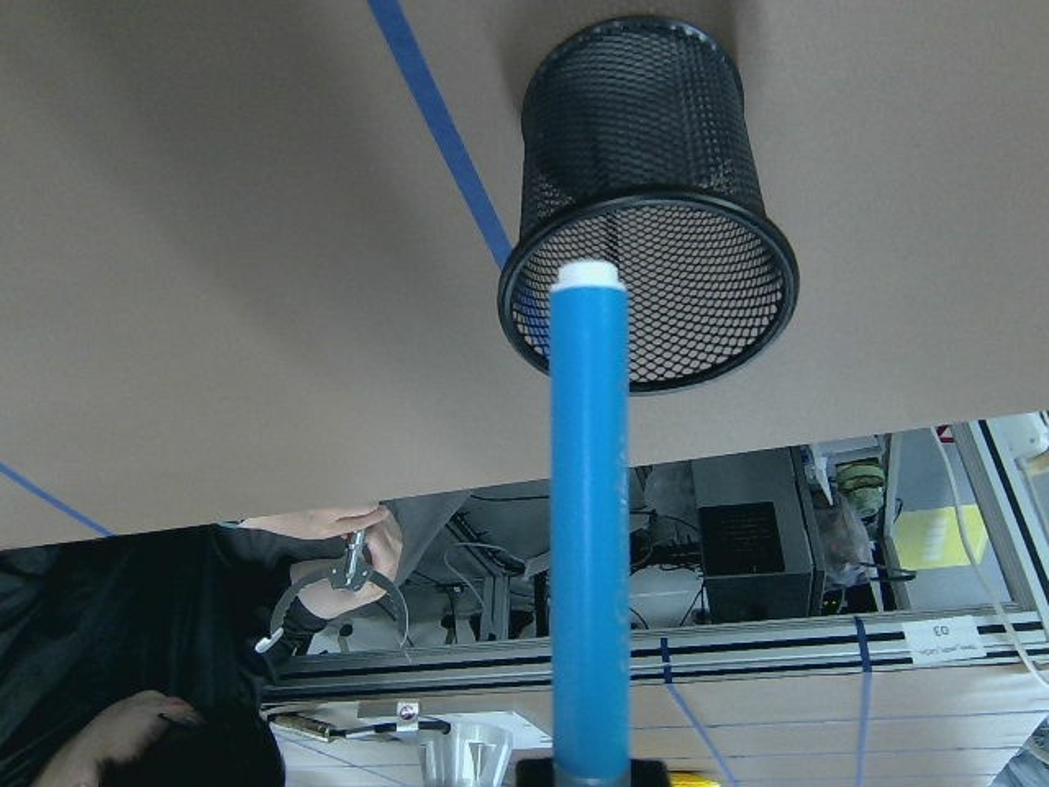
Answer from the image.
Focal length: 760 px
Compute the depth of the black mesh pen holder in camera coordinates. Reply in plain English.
The camera depth at the black mesh pen holder is 219 millimetres.
